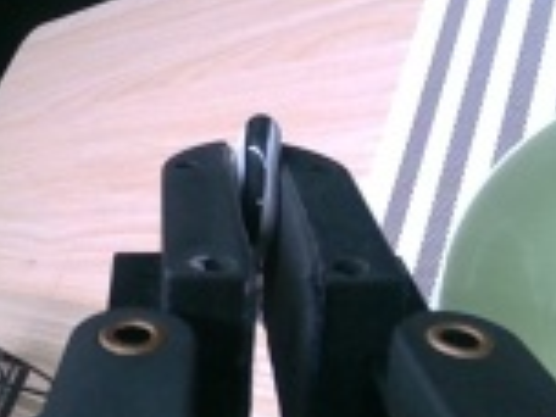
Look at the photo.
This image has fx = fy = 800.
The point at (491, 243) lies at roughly 10 inches from the camera.
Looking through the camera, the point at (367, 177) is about 15 inches away.
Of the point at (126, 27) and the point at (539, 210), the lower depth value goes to the point at (539, 210).
